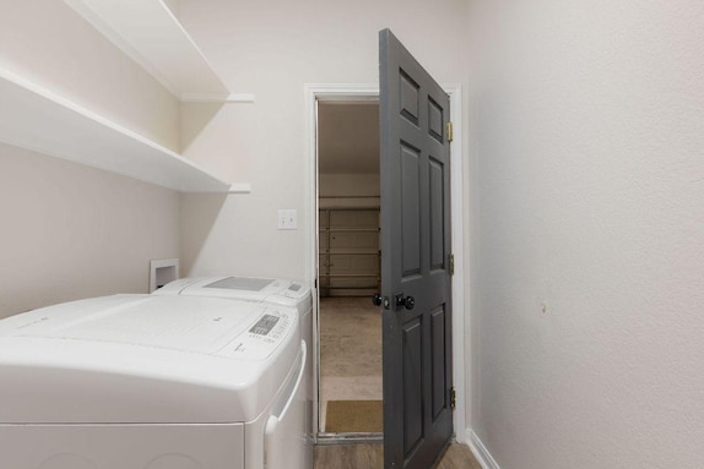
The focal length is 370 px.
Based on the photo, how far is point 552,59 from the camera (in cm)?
134

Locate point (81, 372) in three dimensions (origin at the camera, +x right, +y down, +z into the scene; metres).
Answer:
(-0.50, 0.26, 0.67)

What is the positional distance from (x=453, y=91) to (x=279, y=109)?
1.04 metres

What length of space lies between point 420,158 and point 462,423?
1.55 meters

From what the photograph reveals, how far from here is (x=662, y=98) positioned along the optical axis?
2.93 ft

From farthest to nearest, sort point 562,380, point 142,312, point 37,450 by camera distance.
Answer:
1. point 562,380
2. point 142,312
3. point 37,450

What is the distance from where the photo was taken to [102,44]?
145 centimetres

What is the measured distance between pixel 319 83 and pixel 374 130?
245 centimetres

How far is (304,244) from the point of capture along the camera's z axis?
7.03ft

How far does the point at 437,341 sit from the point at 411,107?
1189 millimetres

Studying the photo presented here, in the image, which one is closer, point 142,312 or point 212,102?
point 142,312

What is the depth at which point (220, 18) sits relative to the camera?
2.14 metres

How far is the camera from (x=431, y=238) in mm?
1877

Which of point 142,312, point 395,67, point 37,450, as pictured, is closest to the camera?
point 37,450

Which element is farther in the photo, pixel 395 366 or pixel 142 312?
pixel 395 366

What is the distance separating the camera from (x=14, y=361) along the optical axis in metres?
0.67

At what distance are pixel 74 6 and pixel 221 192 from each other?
1.05m

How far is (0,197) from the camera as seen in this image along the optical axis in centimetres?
103

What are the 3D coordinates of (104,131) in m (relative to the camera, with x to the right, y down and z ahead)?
(-0.68, -0.28, 0.99)

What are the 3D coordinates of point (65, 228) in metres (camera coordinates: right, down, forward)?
(-1.00, -0.02, 1.26)

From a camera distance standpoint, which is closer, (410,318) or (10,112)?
(10,112)

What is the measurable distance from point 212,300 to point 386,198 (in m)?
0.76

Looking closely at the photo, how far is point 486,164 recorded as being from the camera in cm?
194
